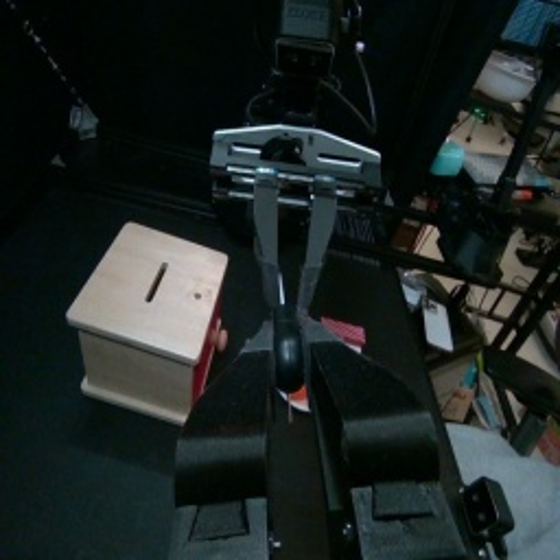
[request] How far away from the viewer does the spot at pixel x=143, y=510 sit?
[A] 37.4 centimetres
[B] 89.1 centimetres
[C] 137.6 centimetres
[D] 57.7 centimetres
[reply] A
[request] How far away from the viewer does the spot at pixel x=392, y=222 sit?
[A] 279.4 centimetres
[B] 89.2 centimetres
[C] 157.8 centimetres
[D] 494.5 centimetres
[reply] B
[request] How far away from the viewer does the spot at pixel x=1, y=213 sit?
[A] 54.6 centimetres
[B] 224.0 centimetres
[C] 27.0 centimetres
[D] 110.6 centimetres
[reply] A
